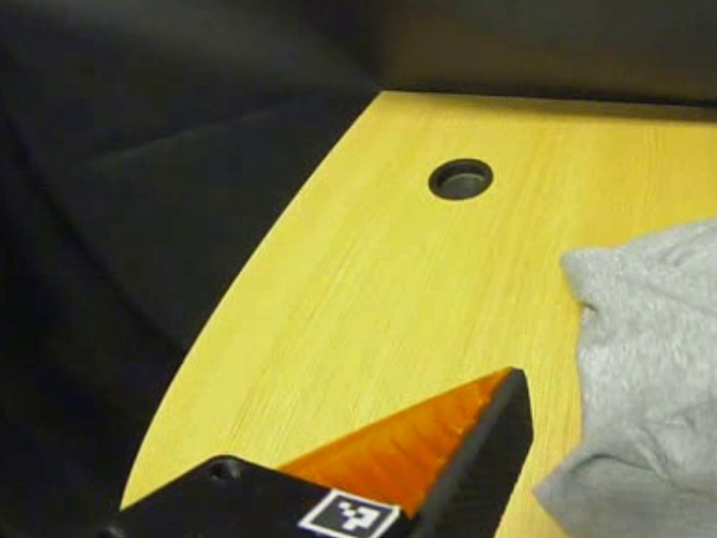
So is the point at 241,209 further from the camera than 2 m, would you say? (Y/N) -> N
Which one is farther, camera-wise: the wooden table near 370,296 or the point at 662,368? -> wooden table near 370,296
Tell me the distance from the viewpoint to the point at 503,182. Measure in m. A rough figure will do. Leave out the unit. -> 0.46
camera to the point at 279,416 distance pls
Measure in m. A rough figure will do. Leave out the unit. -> 0.40
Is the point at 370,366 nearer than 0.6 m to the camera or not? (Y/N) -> Y
